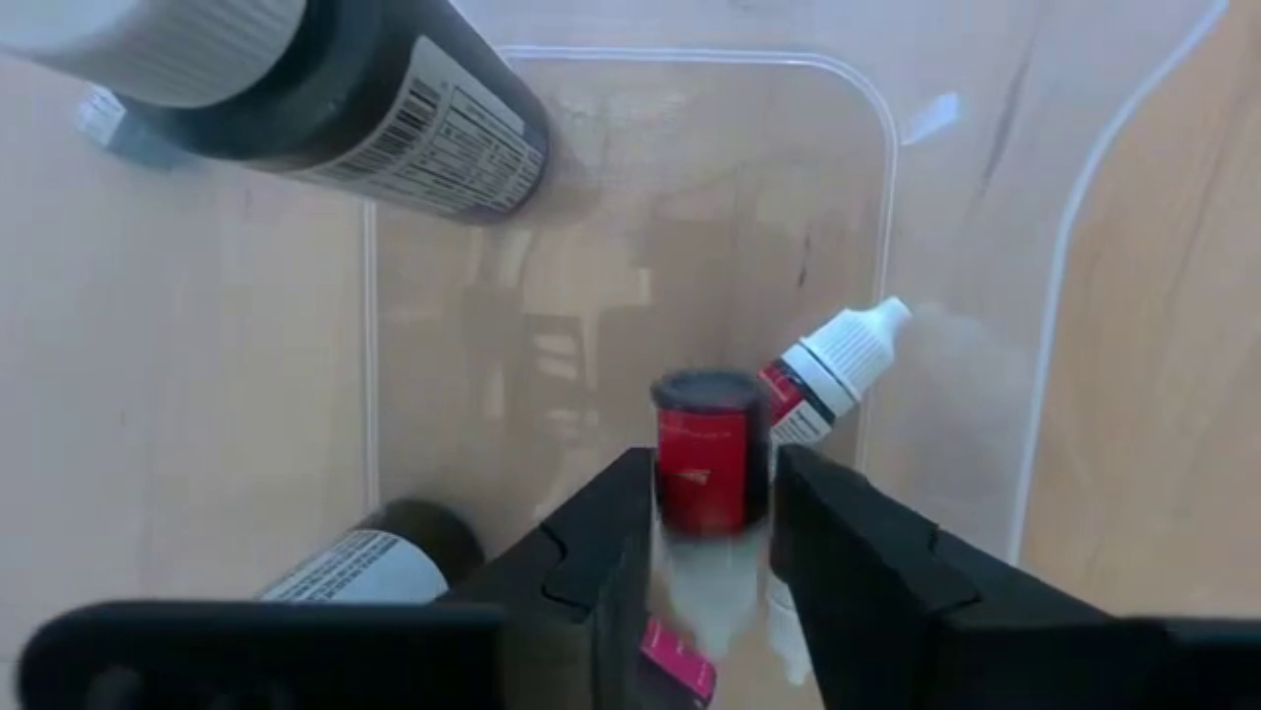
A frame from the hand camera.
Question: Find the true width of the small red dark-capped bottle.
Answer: 18 mm.

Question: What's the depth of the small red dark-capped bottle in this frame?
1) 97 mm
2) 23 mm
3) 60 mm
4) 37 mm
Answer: 1

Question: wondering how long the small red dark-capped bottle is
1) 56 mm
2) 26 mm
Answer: 2

